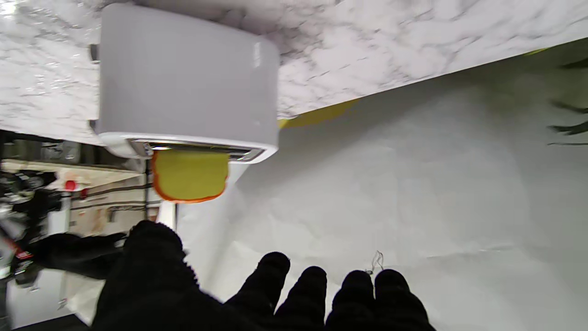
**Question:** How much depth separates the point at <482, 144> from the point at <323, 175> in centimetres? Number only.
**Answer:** 22.9

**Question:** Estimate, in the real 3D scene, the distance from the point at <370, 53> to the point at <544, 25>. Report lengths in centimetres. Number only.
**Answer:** 23.7

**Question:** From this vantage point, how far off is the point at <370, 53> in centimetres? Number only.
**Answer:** 41.0

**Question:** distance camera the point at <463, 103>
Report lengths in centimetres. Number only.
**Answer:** 59.1

